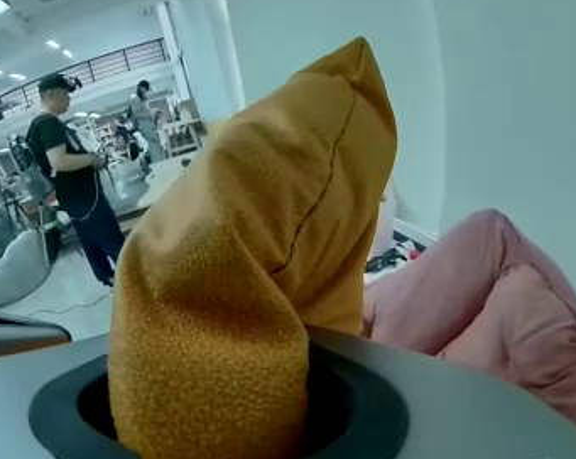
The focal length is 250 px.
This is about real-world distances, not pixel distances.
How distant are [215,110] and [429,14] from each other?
232.0 cm

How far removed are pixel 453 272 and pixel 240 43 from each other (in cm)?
200.7

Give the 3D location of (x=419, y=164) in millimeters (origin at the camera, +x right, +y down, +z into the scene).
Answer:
(489, -224, 900)

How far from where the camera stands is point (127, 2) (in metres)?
1.789

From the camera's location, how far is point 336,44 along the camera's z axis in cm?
92.1

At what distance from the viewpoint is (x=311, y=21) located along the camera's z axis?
95.8 cm

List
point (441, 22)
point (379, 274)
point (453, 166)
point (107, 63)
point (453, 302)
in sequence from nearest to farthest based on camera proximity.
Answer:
1. point (453, 302)
2. point (441, 22)
3. point (453, 166)
4. point (379, 274)
5. point (107, 63)

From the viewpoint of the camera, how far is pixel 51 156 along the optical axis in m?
0.968

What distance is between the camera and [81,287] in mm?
1743

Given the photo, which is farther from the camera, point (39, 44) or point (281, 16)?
point (39, 44)

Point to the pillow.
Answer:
(233, 267)

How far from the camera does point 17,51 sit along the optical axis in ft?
4.908

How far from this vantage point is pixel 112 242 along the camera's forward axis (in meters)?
1.444

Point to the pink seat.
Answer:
(519,307)

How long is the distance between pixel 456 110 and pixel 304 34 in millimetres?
846

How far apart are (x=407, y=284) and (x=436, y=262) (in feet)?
0.221

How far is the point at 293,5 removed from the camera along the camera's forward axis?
0.995 m

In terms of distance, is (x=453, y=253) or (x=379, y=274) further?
(x=379, y=274)

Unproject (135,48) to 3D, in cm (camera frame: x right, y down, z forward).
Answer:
(-280.0, -349.0, 356.0)
